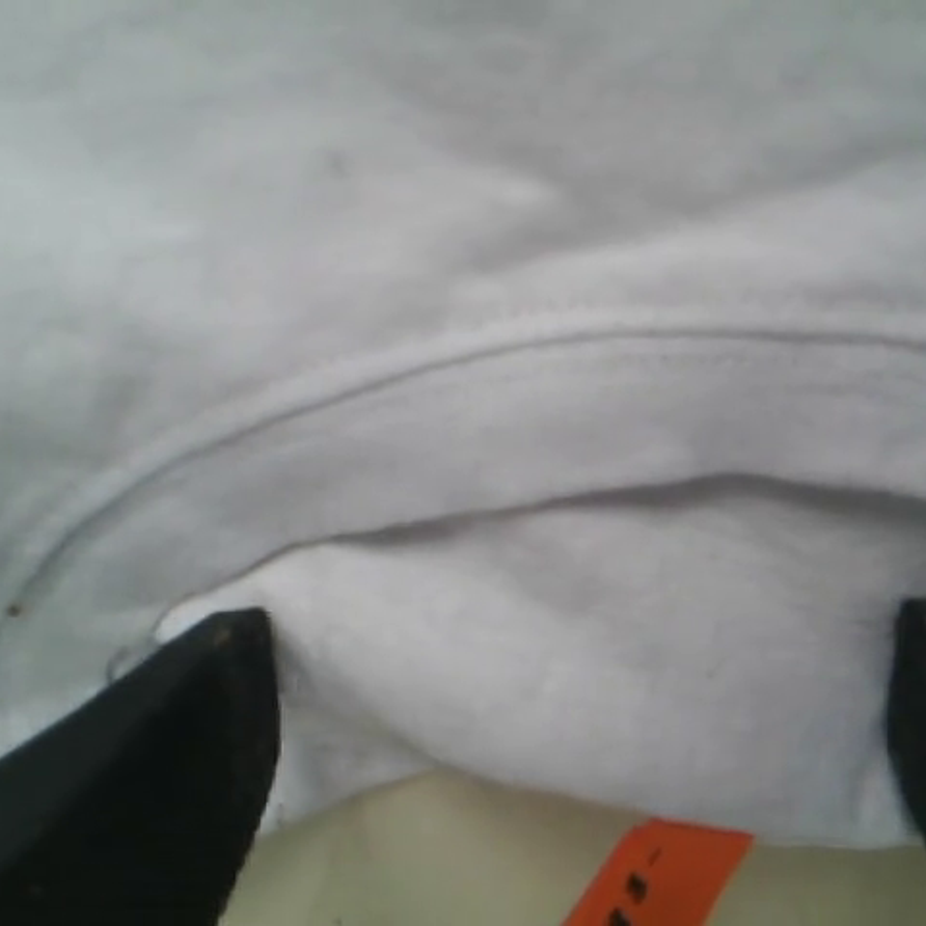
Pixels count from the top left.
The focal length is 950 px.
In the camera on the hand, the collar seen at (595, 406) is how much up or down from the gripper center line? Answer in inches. up 1.4
